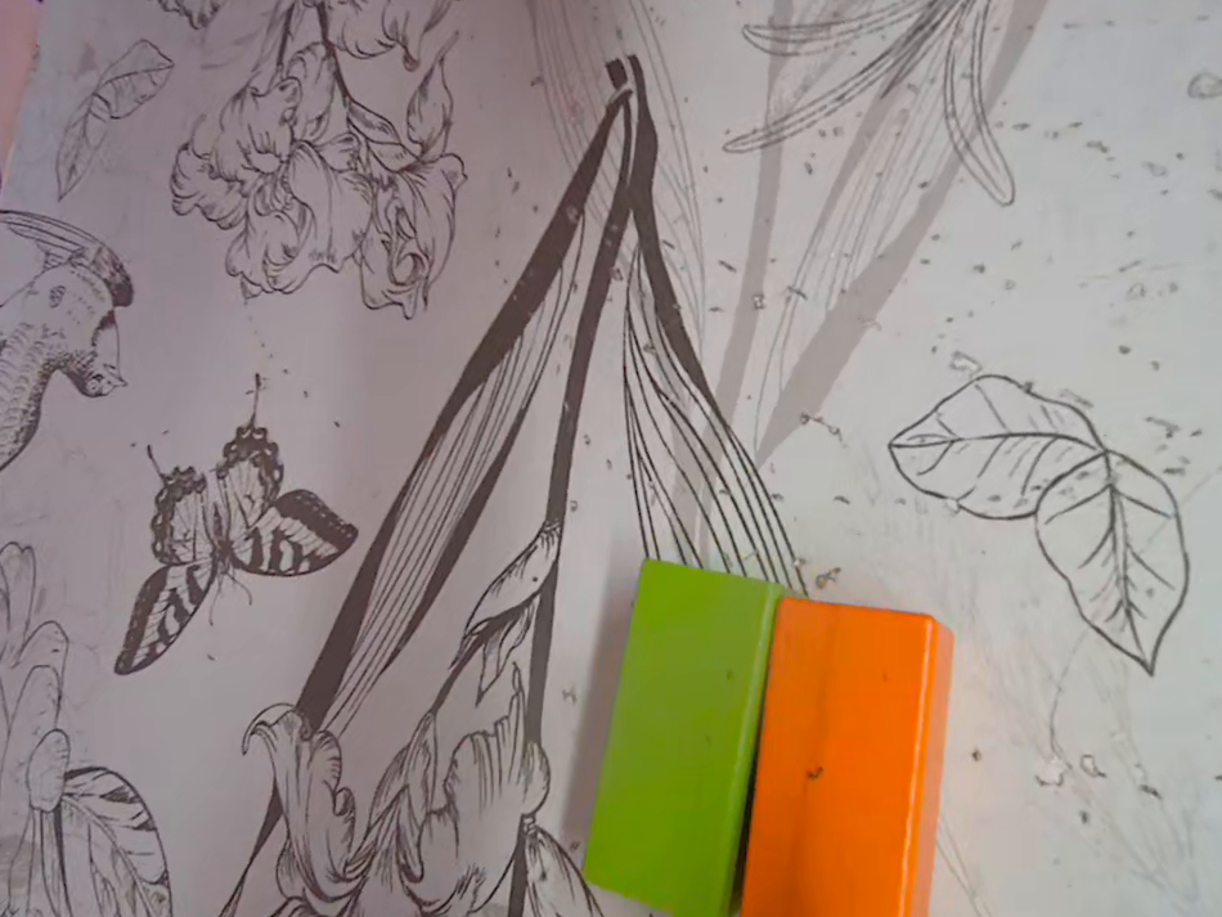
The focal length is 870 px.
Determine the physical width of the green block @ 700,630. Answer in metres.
~0.030 metres
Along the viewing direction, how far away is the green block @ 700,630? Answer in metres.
~0.170 metres
